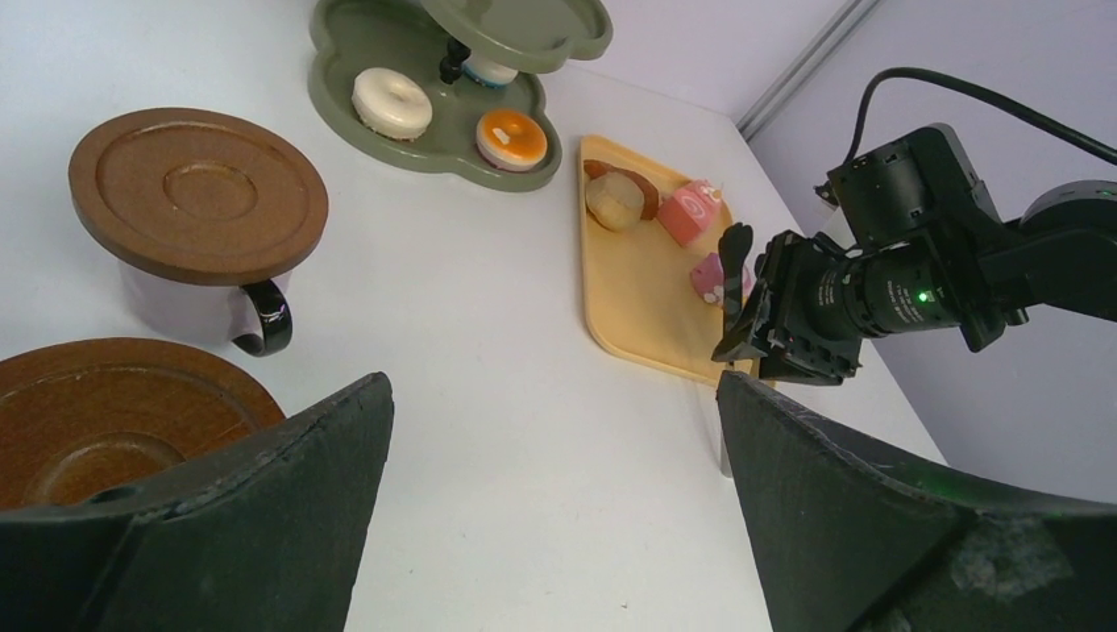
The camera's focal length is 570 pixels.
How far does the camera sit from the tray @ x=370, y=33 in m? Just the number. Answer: 0.560
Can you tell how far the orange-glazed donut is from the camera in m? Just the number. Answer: 0.542
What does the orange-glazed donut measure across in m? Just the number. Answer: 0.069
